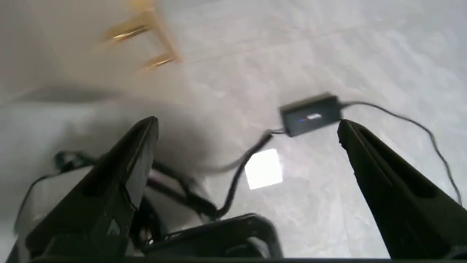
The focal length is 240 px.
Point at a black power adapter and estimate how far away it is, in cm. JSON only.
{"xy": [311, 113], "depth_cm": 88.7}
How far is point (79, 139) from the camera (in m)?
0.79
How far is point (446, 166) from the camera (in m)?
1.02
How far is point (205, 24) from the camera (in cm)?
79.2
